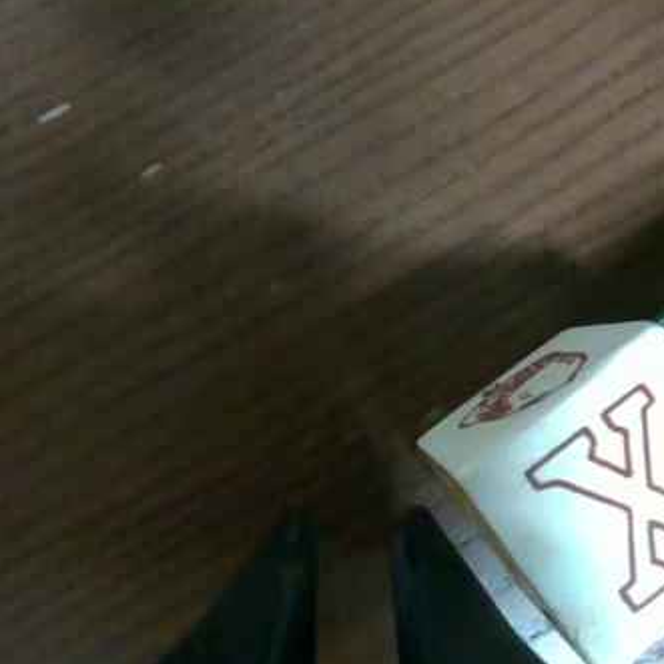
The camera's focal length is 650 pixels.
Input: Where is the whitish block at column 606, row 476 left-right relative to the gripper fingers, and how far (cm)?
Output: 2.9 cm right
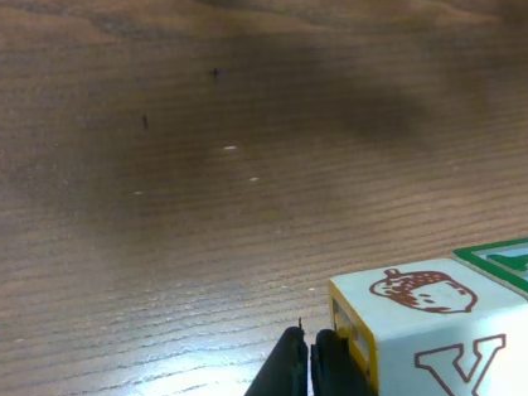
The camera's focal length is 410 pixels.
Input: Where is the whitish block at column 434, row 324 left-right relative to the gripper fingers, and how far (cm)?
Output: 2.5 cm right
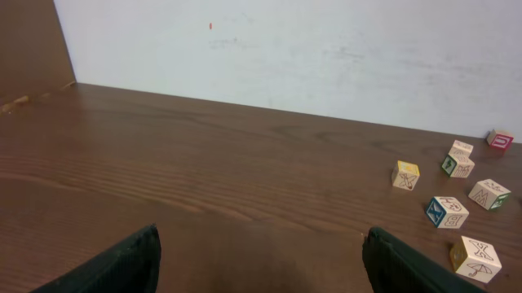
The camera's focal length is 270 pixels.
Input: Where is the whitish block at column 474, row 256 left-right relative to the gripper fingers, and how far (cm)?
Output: 21.5 cm right
